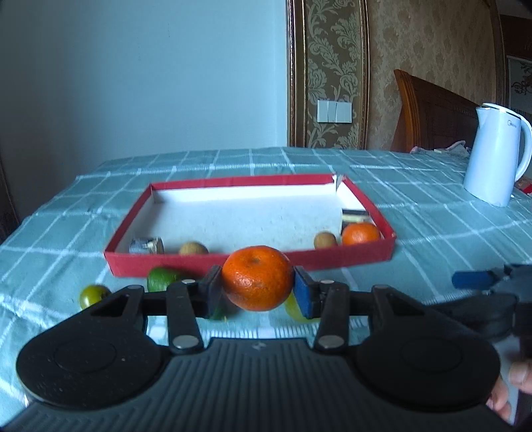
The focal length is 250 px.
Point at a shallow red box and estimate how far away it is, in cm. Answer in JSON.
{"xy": [279, 212], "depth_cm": 35.5}
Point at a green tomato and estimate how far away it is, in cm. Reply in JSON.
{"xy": [91, 294], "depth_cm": 17.0}
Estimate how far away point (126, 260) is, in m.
0.216
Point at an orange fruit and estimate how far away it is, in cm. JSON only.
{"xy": [257, 275], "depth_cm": 12.9}
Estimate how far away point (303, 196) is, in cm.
39.6
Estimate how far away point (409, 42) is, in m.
0.933
